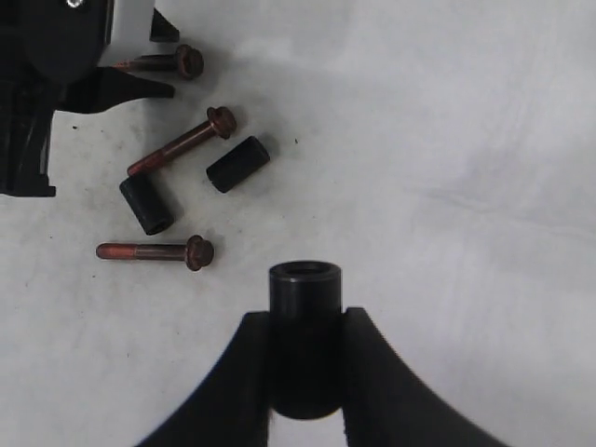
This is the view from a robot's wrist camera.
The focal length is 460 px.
Input: What's the camera depth reading for pixel (501, 188)?
Output: 0.238 meters
Input: I need to know if the black tubular sleeve @ (304, 290) is closer than 0.05 meters to the camera.
Output: no
Input: Let me know the depth of pixel (98, 237).
Output: 0.289 meters
Input: Say the depth of pixel (349, 339).
Output: 0.098 meters
Input: From this vantage point, how far off is pixel (116, 14)?
Output: 0.156 meters
Input: What's the camera depth reading for pixel (579, 140)?
Output: 0.231 meters
Input: What's the distance to pixel (387, 159) from the camera position?
Output: 0.252 meters
